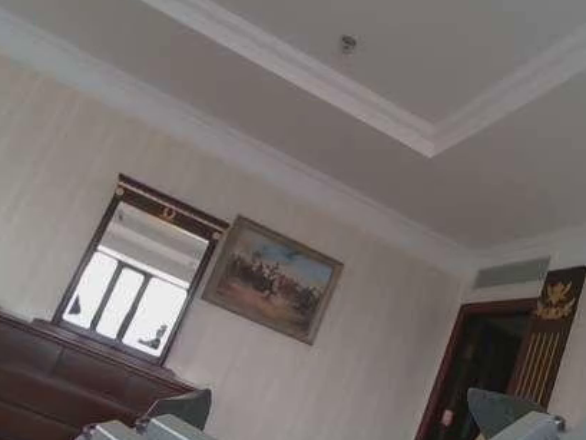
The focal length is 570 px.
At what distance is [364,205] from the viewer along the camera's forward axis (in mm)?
3992

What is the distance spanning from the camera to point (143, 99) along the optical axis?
366.9cm

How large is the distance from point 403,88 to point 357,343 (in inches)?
69.99

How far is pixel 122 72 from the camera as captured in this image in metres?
3.605

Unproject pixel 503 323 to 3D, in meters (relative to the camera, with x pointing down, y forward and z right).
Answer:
(0.687, 3.671, 1.402)

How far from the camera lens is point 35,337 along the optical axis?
9.340 feet

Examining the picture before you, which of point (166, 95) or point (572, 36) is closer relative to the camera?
point (572, 36)

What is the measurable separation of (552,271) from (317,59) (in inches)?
71.12

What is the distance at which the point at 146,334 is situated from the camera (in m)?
3.412

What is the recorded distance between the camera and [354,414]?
12.165ft

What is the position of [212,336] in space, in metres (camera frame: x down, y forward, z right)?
(0.741, 3.561, -0.508)

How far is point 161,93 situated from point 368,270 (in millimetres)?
1794

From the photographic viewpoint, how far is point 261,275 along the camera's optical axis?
3709mm

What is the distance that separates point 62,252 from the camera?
11.179 ft

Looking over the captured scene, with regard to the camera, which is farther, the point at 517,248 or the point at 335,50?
the point at 517,248

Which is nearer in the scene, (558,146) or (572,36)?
(572,36)

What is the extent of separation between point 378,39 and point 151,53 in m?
1.352

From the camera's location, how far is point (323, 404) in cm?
366.4

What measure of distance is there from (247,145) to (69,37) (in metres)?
1.215

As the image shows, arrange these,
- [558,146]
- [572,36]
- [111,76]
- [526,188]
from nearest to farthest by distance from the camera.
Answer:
[572,36]
[558,146]
[526,188]
[111,76]

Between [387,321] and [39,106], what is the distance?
2629 mm

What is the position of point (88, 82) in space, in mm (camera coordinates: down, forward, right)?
(-841, 3611, -1262)

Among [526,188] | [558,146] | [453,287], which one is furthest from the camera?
[453,287]
